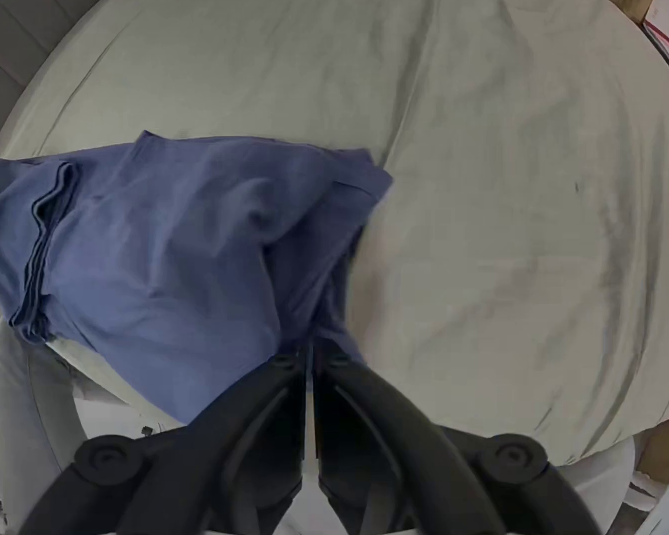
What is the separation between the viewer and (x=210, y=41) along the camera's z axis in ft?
0.682

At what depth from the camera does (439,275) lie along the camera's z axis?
14.7 centimetres

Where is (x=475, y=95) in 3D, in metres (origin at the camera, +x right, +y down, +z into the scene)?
(0.103, -0.116, 0.161)

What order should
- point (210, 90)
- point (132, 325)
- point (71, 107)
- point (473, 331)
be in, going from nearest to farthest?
point (473, 331) < point (132, 325) < point (210, 90) < point (71, 107)

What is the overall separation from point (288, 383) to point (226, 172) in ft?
0.466

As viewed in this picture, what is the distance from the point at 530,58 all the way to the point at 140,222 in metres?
0.348

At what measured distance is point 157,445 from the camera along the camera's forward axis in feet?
0.161

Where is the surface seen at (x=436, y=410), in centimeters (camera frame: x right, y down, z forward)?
(5.5, 7.7, 13.7)

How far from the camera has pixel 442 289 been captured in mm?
145

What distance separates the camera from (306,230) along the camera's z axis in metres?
0.168

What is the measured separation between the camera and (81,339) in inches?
6.87

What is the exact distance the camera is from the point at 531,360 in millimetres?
132

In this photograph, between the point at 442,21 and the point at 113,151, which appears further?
the point at 113,151

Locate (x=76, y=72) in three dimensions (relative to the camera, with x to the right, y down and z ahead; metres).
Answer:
(-0.442, -0.318, 0.262)

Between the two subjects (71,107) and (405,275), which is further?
(71,107)

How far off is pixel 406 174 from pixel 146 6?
56.1 centimetres

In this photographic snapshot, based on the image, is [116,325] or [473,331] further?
[116,325]

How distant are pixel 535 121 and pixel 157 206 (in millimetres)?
281

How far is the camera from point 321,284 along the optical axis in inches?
6.26

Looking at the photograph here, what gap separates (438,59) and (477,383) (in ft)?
0.725

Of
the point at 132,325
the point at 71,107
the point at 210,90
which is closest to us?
the point at 132,325

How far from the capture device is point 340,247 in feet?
0.518

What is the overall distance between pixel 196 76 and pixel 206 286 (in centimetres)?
19.5
